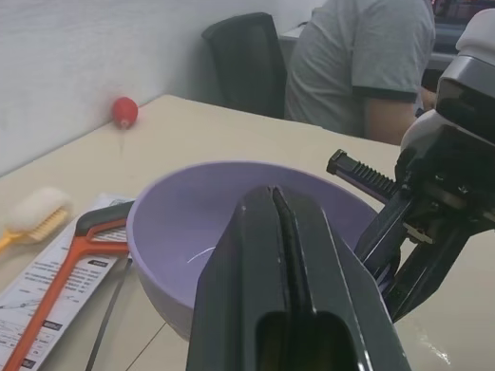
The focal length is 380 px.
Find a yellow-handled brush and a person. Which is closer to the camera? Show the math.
Yellow-handled brush: at (28, 217), depth ≈ 44.2 cm
Person: at (370, 33), depth ≈ 79.1 cm
Comparison: 44.2 < 79.1
Closer to the camera: yellow-handled brush
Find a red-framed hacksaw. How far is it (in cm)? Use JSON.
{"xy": [85, 252], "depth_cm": 40.5}
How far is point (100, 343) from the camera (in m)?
0.326
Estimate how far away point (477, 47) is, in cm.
12.6
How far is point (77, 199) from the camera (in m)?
0.513
